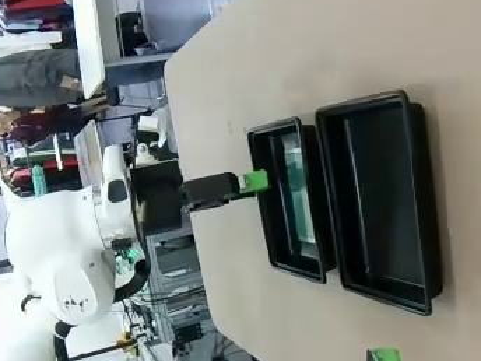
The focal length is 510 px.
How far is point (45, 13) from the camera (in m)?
4.432
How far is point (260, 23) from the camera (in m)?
0.609
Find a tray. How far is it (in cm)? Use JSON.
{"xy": [375, 144], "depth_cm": 46.5}
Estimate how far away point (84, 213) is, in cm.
61.6
